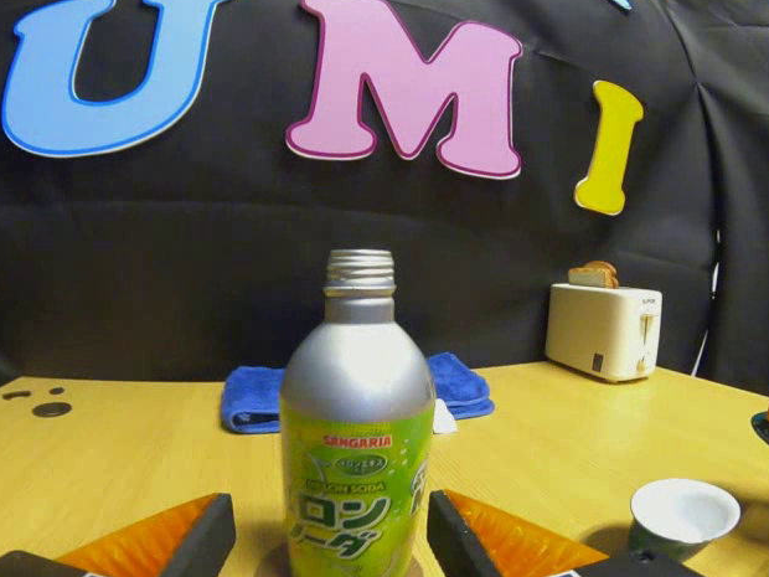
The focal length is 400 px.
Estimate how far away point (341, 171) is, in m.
0.454
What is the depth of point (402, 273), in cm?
52.9
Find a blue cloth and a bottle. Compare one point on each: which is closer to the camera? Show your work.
Blue cloth: at (251, 411), depth ≈ 40.2 cm
Bottle: at (356, 382), depth ≈ 12.4 cm
Comparison: 12.4 < 40.2
Closer to the camera: bottle
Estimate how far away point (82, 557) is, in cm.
7.9
